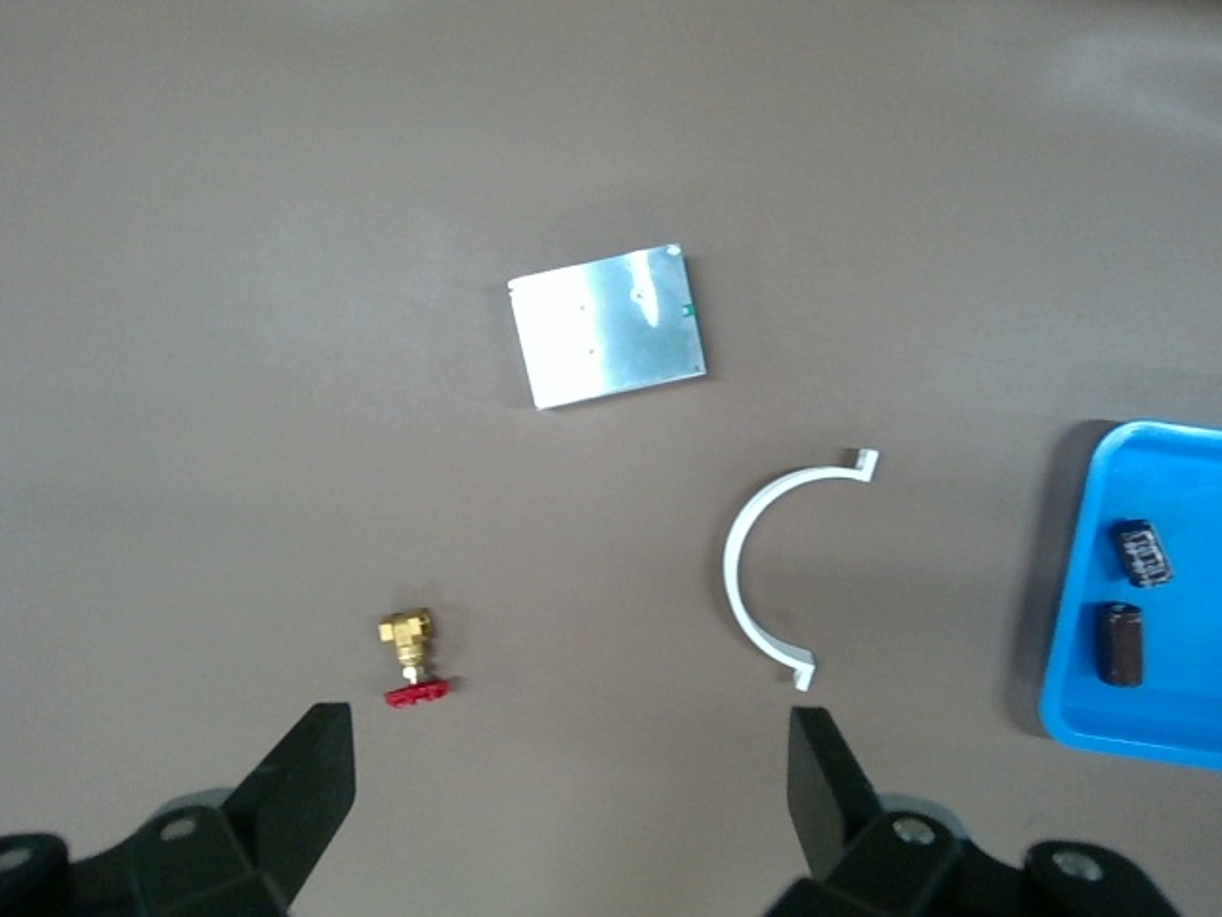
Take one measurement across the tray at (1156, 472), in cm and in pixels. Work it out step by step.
Real span ≈ 26.3 cm
Opposite edges: (1131, 423), (1131, 755)
Apparent span = 755 − 423 = 332 px
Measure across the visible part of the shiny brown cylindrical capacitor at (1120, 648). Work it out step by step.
Real span ≈ 6.5 cm
Opposite edges: (1120, 602), (1120, 684)
Apparent span = 684 − 602 = 82 px
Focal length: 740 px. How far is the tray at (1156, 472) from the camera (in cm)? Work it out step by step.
Depth = focal length × real span / apparent span = 740 × 26.3 / 332 = 58.6 cm
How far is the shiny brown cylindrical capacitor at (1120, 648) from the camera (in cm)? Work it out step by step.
Depth = focal length × real span / apparent span = 740 × 6.5 / 82 = 58.7 cm
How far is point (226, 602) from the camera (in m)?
0.627
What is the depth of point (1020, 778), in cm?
61.7
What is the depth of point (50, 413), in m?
0.615
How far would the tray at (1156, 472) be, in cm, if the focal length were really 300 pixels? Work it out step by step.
Depth = focal length × real span / apparent span = 300 × 26.3 / 332 = 23.8 cm
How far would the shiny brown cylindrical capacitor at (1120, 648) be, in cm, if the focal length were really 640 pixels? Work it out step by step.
Depth = focal length × real span / apparent span = 640 × 6.5 / 82 = 50.7 cm
